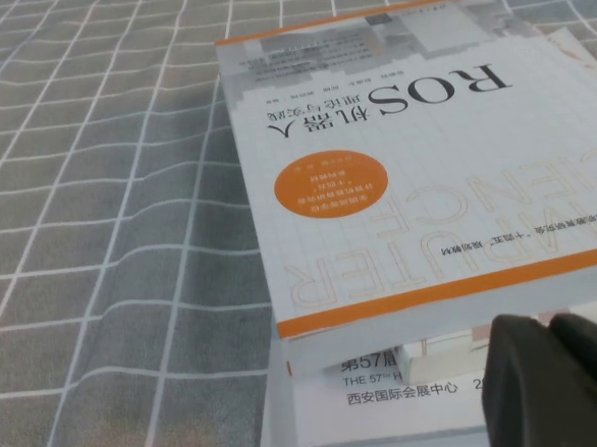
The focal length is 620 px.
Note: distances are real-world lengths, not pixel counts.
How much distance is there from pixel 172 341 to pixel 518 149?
0.639ft

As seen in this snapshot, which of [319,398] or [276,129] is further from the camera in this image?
[276,129]

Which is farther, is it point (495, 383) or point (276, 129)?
point (276, 129)

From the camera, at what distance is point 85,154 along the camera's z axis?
0.470 meters

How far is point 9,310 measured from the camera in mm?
352

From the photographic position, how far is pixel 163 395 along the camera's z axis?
0.934 ft

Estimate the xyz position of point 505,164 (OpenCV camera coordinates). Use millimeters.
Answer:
(99, -28, 296)

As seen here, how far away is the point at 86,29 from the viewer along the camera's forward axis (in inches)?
26.36

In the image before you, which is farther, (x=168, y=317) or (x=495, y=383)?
(x=168, y=317)

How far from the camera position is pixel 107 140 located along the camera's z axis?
1.576 ft

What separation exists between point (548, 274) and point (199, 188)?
233 mm

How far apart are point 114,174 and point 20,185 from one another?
69 mm

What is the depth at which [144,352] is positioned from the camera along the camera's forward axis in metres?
0.305

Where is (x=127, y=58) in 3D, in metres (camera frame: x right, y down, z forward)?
(-0.161, -0.156, 0.594)

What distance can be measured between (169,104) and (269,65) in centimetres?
12.8

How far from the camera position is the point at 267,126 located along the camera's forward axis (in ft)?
1.159

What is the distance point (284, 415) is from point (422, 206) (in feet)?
0.360

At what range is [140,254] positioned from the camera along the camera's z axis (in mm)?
359

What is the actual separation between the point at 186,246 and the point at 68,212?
0.106m

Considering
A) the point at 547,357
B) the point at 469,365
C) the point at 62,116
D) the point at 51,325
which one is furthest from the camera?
the point at 62,116

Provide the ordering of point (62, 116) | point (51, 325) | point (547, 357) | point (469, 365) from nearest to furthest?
point (547, 357), point (469, 365), point (51, 325), point (62, 116)

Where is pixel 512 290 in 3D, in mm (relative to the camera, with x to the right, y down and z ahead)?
(84, 26, 241)

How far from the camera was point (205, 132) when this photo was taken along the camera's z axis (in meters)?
0.461
